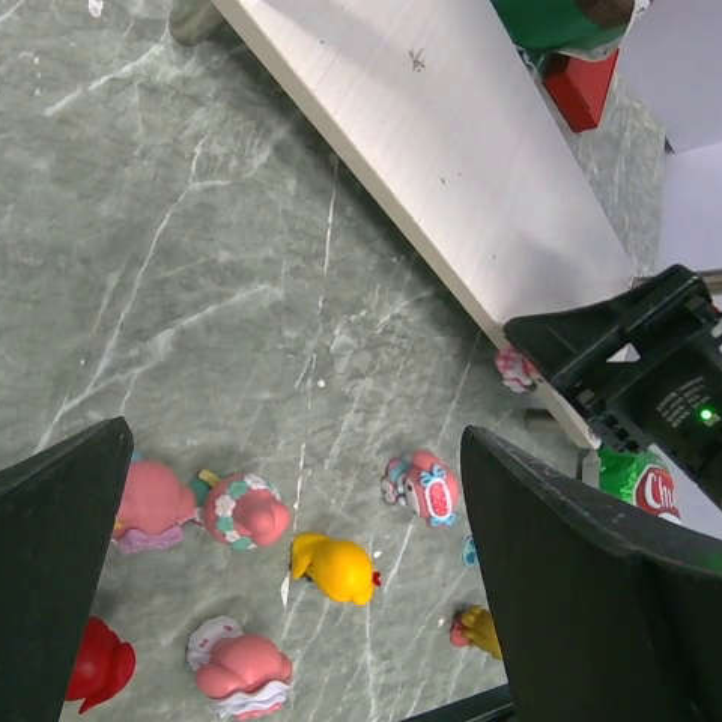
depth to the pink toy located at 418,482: 41.6 centimeters
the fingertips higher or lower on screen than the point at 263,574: higher
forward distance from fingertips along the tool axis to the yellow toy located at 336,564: 5.5 centimeters
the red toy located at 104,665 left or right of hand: left
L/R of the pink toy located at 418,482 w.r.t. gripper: right
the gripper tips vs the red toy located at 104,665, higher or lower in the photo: higher
